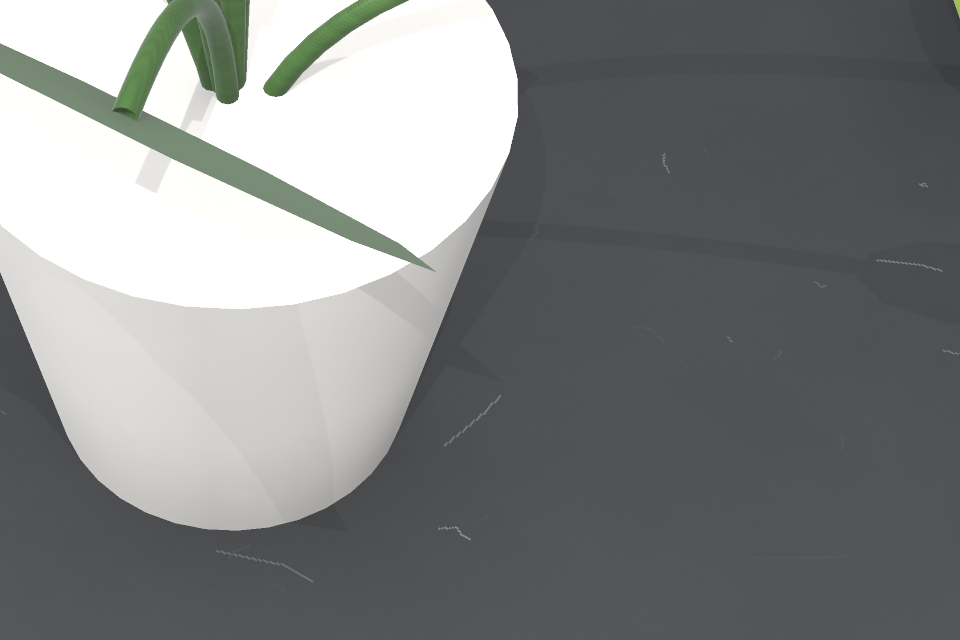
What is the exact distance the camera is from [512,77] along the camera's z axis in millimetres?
442

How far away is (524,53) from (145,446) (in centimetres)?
15.6

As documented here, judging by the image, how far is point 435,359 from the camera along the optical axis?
51.5cm

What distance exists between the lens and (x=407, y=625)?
476mm

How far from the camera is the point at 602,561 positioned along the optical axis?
488mm

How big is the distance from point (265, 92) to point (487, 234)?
111 mm

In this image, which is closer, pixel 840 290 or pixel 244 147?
pixel 244 147

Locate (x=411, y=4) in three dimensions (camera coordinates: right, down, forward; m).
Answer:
(-0.012, -0.057, 0.451)

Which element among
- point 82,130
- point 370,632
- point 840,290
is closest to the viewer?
point 82,130

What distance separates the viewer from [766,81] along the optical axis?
0.570 meters

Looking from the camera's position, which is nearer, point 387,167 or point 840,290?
point 387,167

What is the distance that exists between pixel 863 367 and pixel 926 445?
0.073 feet

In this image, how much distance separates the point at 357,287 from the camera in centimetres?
41.0

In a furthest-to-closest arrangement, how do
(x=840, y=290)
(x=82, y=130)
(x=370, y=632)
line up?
(x=840, y=290) > (x=370, y=632) > (x=82, y=130)

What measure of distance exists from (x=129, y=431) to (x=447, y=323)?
89 mm

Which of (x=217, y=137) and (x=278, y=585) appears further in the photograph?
(x=278, y=585)

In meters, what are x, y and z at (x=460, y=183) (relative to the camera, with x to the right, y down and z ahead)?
(-0.003, -0.023, 0.426)

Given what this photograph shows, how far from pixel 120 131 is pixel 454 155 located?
101 millimetres

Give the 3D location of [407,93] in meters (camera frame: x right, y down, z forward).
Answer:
(-0.013, -0.040, 0.437)

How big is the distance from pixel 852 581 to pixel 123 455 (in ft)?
0.471

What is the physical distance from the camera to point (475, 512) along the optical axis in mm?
493

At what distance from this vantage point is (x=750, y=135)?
0.559 m

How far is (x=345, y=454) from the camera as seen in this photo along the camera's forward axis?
1.549 feet
